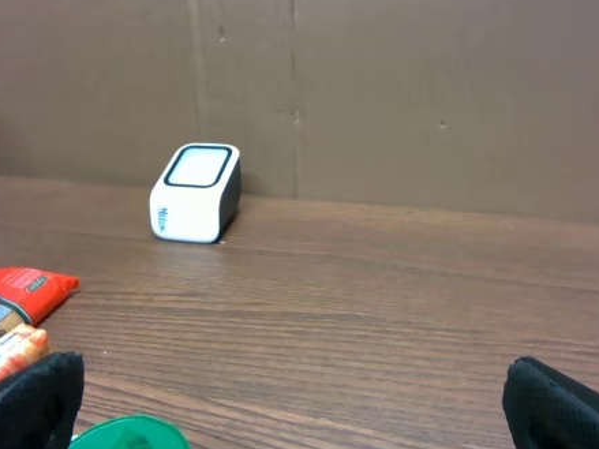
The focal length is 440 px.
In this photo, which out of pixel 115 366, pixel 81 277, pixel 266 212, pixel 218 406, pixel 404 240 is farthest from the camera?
pixel 266 212

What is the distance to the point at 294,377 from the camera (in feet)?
1.123

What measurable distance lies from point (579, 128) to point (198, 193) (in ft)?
1.517

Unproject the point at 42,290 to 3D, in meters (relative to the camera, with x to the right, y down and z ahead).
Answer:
(-0.238, 0.061, 0.408)

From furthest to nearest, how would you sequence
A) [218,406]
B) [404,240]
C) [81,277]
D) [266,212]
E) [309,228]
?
[266,212] > [309,228] > [404,240] > [81,277] > [218,406]

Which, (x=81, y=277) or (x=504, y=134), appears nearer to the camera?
(x=81, y=277)

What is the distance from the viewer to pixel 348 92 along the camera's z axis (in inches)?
22.74

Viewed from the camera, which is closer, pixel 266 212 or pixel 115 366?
pixel 115 366

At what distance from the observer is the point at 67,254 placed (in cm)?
52.0

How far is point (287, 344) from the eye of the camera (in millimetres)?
376

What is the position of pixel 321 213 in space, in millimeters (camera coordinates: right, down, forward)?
(30, -15, 610)

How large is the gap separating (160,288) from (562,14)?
527mm

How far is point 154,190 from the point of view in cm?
53.2

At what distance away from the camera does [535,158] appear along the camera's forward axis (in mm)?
557

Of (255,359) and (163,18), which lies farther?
(163,18)

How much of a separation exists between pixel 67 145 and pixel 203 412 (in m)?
0.589

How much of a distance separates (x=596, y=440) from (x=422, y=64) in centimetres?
53.6

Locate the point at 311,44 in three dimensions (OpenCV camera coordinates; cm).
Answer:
(1.6, -23.1, 56.2)

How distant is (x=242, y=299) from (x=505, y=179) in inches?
14.90

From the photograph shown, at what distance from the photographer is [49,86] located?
0.690m

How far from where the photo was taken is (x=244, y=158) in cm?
65.7

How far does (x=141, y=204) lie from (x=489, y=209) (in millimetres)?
493

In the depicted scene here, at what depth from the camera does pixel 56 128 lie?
2.369 ft
